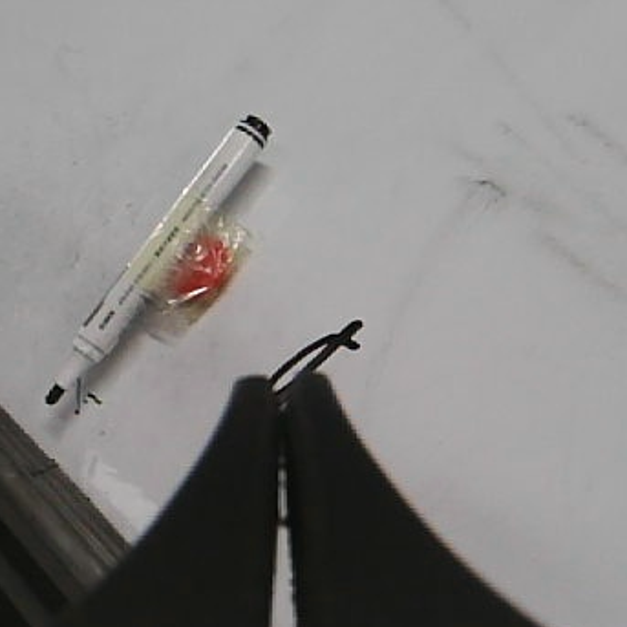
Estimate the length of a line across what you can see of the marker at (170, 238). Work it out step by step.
Real size ≈ 14.9 cm
Edges: (48, 400), (260, 121)
Size in pixels = √((260 - 48)² + (400 - 121)²) = 350 px
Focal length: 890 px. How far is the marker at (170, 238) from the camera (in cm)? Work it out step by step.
Depth = focal length · real size / size in pixels = 890 · 14.9 / 350 = 37.9 cm
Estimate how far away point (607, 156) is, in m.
0.328
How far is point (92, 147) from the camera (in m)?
0.443
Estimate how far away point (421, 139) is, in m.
0.366
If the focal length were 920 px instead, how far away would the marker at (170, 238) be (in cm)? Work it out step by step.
Depth = focal length · real size / size in pixels = 920 · 14.9 / 350 = 39.2 cm
